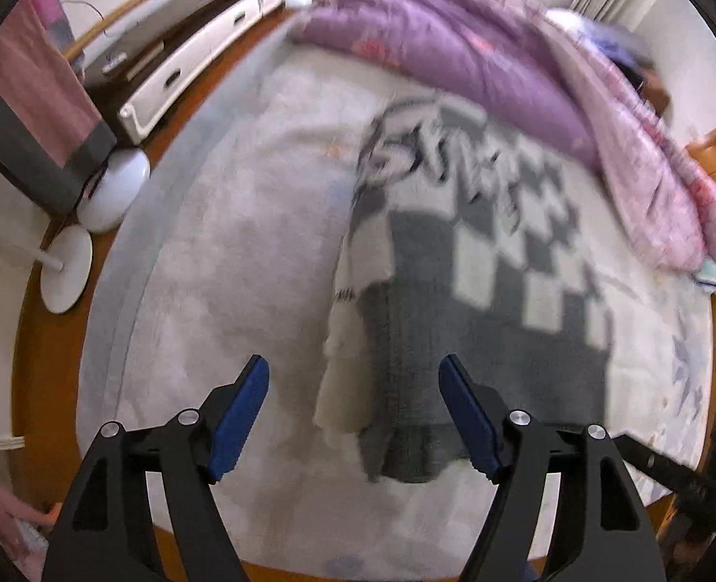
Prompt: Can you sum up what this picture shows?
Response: A two-fingered gripper is held over a bed with a pale cover, where a grey and white checkered garment lies near some purple and pink bedding.

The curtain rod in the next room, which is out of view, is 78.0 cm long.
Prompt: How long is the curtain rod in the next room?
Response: The curtain rod in the next room is 78.0 cm long.

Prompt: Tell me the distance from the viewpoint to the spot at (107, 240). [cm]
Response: 86.5

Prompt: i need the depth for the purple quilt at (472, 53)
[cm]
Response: 43.2

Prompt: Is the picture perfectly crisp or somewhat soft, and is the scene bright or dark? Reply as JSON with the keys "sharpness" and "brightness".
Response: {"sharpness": "somewhat soft", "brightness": "bright"}

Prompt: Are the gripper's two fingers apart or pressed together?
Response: They are apart.

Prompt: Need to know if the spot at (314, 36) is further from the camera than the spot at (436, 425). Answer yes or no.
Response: yes

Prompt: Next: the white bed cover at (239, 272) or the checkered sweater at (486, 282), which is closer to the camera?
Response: checkered sweater

